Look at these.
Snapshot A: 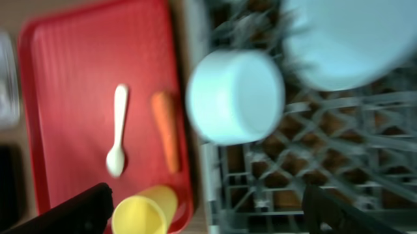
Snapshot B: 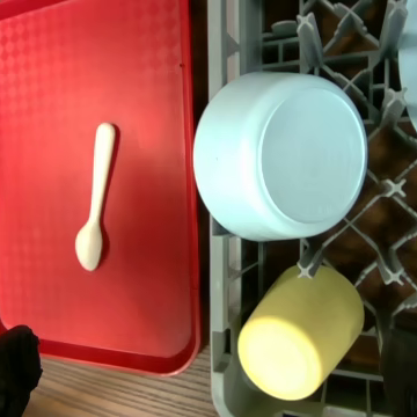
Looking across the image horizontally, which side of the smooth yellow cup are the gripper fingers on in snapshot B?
Left.

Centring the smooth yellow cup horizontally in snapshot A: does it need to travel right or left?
Right.

